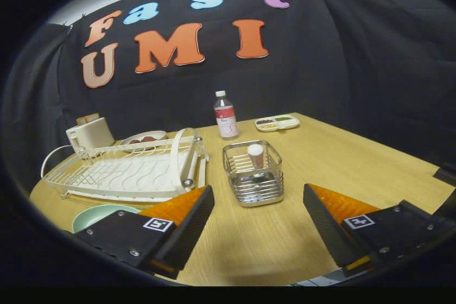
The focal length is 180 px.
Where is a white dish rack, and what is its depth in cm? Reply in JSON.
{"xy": [128, 172], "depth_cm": 37.1}
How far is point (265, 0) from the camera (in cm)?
68.6
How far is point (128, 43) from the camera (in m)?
0.62
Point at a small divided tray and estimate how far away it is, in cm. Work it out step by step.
Pixel: (277, 122)
Edges: (255, 126), (298, 120)
Apparent span = √((298 - 255)² + (126 - 120)²) = 43 px
Physical span ≈ 16.3 cm
Depth = focal length · physical span / apparent span = 180 · 16.3 / 43 = 68.2 cm
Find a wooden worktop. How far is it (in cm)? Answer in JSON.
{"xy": [361, 169], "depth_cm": 30.6}
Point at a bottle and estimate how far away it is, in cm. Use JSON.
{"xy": [226, 116], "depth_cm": 54.3}
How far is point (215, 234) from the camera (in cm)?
19.5
